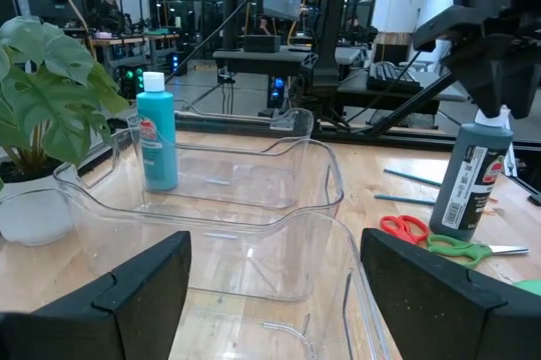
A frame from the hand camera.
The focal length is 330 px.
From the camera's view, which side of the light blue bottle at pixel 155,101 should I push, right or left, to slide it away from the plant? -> left
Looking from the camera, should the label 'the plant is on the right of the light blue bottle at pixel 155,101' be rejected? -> yes
